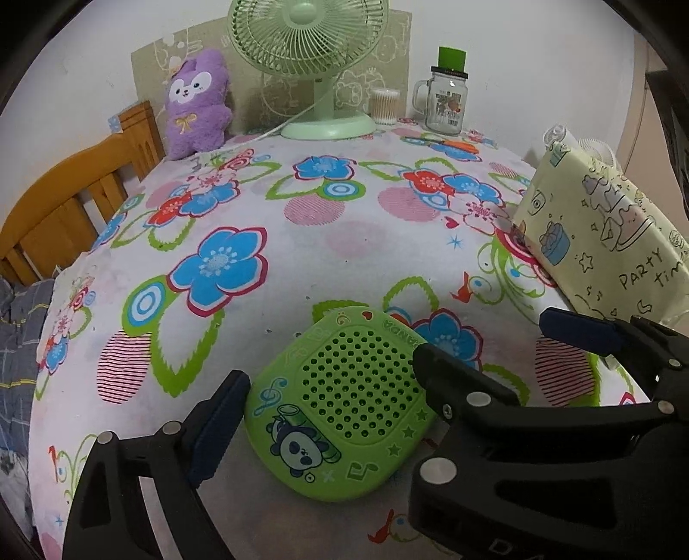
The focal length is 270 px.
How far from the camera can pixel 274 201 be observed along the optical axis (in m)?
0.23

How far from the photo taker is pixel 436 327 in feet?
0.48

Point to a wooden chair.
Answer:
[64,194]

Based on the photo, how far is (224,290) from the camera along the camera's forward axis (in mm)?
163

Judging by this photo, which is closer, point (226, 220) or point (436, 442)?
point (436, 442)

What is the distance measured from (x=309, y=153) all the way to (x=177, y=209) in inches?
7.38

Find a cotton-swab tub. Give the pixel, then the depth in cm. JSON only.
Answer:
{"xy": [385, 105], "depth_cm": 40.7}

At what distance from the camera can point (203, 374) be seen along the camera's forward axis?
12.6cm

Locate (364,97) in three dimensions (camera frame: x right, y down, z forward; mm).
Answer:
(38, -441, 449)

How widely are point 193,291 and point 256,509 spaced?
0.470 ft

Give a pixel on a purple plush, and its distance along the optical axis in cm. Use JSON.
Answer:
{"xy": [198, 103], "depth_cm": 30.3}

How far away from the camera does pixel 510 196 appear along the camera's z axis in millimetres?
258

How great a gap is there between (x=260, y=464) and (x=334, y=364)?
0.06 metres

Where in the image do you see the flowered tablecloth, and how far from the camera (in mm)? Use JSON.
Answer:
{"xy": [344, 241], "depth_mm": 194}

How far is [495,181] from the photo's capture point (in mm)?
282

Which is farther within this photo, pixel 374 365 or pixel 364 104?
pixel 364 104

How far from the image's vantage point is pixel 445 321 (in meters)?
0.15

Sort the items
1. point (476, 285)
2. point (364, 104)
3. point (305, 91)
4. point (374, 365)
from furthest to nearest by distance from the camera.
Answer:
point (364, 104), point (305, 91), point (476, 285), point (374, 365)

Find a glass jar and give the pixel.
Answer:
(445, 99)

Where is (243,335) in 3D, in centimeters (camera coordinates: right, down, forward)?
(-5.9, 2.0, 14.2)

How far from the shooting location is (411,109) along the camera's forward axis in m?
0.48

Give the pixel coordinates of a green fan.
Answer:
[318, 43]

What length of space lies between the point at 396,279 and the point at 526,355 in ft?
0.32
